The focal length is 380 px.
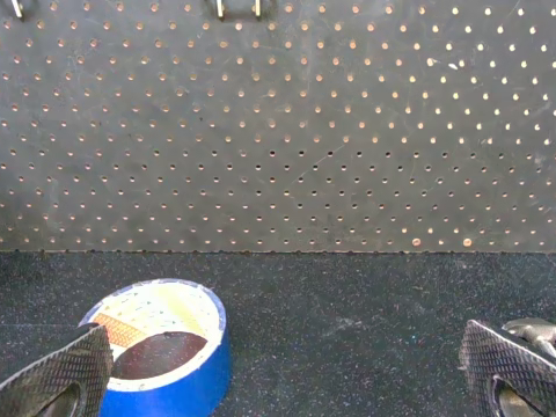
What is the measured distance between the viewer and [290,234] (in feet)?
1.23

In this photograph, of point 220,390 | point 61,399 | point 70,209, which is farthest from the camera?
point 70,209

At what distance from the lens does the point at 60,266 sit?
1.203ft

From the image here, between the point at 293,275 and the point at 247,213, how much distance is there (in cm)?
7.3

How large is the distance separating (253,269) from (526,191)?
0.875ft

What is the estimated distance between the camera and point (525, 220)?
361mm

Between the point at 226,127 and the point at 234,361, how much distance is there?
18.9 cm

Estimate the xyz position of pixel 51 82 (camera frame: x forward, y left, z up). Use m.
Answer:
(0.316, 0.187, 0.104)

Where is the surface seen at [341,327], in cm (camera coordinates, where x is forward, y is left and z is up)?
(29.8, -5.0, -9.4)

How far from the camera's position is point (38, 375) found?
0.07 m

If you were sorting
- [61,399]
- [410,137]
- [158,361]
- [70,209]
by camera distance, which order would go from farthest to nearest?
[70,209] > [410,137] > [158,361] > [61,399]

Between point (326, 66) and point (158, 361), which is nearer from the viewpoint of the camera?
point (158, 361)

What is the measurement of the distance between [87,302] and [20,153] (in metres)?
0.15

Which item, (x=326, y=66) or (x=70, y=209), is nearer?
(x=326, y=66)

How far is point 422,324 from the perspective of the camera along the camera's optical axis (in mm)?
298

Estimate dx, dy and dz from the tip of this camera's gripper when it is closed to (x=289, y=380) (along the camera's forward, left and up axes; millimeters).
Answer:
(158, -5, -86)

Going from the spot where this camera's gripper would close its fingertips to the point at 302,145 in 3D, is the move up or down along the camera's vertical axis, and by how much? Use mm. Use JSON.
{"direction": "up", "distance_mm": 87}

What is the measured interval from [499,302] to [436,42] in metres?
0.22

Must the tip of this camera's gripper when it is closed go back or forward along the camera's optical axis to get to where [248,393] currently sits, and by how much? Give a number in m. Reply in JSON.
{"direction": "forward", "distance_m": 0.151}

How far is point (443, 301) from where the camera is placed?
1.047 feet

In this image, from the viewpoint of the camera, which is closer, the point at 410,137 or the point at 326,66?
the point at 326,66

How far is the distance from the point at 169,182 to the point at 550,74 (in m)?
0.34

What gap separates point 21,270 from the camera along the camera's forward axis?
364mm

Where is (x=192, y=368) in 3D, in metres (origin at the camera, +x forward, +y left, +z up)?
(0.218, 0.049, -0.092)

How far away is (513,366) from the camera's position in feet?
0.25

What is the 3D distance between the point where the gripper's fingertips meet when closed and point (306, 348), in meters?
0.20

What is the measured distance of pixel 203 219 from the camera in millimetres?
369
